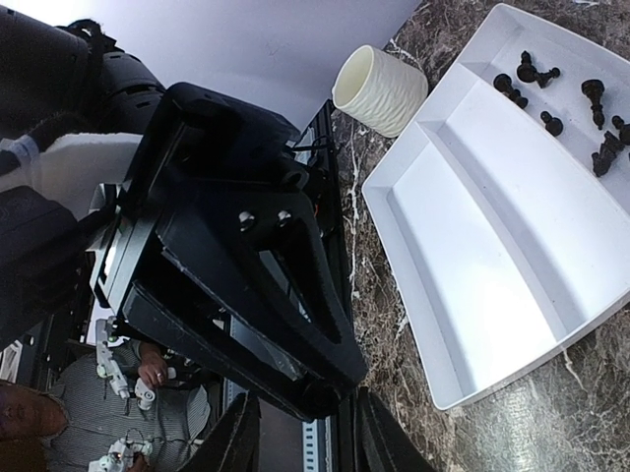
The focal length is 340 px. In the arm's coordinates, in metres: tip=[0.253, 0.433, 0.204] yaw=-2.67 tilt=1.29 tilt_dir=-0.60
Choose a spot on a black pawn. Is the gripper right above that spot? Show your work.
Black pawn: pixel (554, 125)
Going straight down, the gripper lands at: (546, 387)
Gap right in the image ≈ 0.081 m
Gap up in the image ≈ 0.177 m
Image right, in the arm's axes = (cos(yaw), sin(yaw)) = (cos(-2.67), sin(-2.67)) = (-0.891, -0.454)
Image up, in the arm's axes = (-sin(yaw), cos(yaw)) = (0.454, -0.891)
Move = gap right × image right + gap up × image up = 0.081 × (-0.891, -0.454) + 0.177 × (0.454, -0.891) = (0.008, -0.194) m
New position = tip + move = (0.253, 0.433) + (0.008, -0.194) = (0.261, 0.239) m
Length of the move = √(0.008² + (-0.194)²) = 0.194 m
Lined up (within 0.02 m)? 0.194 ≥ 0.02, so no
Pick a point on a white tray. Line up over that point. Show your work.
White tray: pixel (504, 235)
Going straight down, the gripper lands at: (546, 387)
Gap right in the image ≈ 0.002 m
Gap up in the image ≈ 0.118 m
Image right, in the arm's axes = (cos(yaw), sin(yaw)) = (cos(-2.67), sin(-2.67)) = (-0.891, -0.454)
Image up, in the arm's axes = (-sin(yaw), cos(yaw)) = (0.454, -0.891)
Move = gap right × image right + gap up × image up = 0.002 × (-0.891, -0.454) + 0.118 × (0.454, -0.891) = (0.052, -0.106) m
New position = tip + move = (0.253, 0.433) + (0.052, -0.106) = (0.305, 0.327) m
Length of the move = √(0.052² + (-0.106)²) = 0.118 m
Already lined up (within 0.02 m)? 0.118 ≥ 0.02, so no
